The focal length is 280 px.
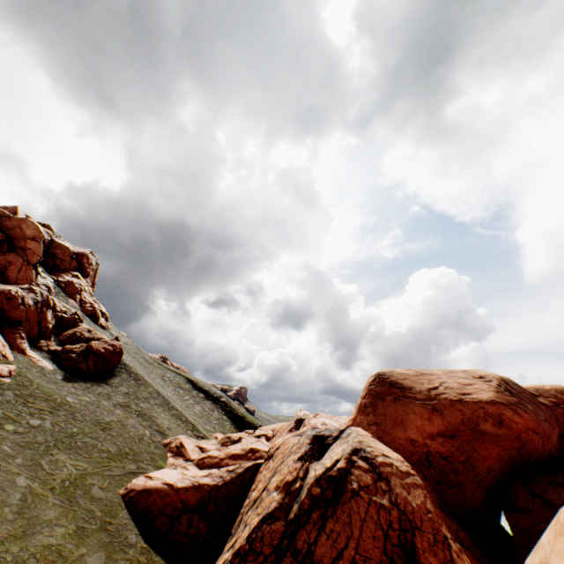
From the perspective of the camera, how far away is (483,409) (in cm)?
1681

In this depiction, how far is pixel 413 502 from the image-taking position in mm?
13719

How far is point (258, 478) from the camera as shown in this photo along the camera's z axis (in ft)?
66.2

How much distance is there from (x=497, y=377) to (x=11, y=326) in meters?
44.4

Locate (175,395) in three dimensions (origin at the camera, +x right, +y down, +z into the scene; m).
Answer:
(-19.58, 20.88, 52.00)

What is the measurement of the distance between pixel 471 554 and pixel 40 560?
19.4 metres

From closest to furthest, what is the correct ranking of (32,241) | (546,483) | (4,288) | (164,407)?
1. (546,483)
2. (4,288)
3. (164,407)
4. (32,241)

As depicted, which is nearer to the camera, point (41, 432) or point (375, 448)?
point (375, 448)

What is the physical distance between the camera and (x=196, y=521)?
752 inches

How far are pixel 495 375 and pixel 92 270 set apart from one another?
69237 millimetres

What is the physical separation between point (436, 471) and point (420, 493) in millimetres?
3177

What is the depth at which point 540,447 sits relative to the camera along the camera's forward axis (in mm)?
17891

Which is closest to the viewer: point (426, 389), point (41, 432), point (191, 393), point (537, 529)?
point (537, 529)

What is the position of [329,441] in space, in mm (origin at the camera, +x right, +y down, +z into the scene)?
(3101, 10520, 18547)

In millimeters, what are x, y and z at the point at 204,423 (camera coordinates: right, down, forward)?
(-13185, 24185, 48219)

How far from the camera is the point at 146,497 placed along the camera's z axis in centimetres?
1917

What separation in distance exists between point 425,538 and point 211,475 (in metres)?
15.3

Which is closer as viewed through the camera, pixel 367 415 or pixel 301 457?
pixel 301 457

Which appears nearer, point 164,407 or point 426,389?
point 426,389

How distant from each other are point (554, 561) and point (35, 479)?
2457cm

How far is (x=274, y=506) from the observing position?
15.6 m

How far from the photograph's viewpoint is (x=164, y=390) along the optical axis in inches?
1857

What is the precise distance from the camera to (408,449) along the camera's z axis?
17250mm
